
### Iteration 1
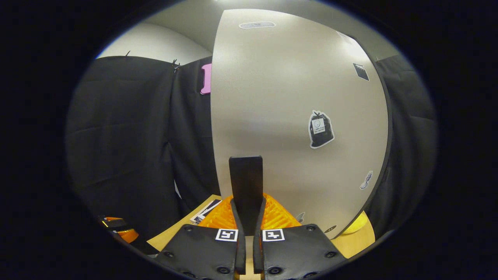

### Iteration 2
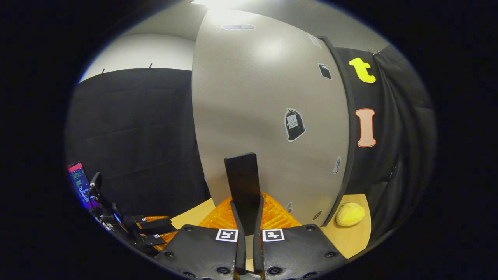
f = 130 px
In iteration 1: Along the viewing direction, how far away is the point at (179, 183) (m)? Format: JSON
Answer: {"value_m": 1.006}
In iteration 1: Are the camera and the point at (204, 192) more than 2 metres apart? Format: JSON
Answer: {"value": false}
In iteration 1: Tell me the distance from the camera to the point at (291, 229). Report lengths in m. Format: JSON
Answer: {"value_m": 0.062}
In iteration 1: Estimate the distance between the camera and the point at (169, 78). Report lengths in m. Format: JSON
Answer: {"value_m": 0.864}
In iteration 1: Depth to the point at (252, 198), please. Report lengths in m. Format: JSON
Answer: {"value_m": 0.120}
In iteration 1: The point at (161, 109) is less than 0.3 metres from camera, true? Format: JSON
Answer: {"value": false}
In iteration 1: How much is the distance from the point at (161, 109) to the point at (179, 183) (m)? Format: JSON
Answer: {"value_m": 0.801}
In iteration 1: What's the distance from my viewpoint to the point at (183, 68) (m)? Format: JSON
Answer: {"value_m": 0.881}
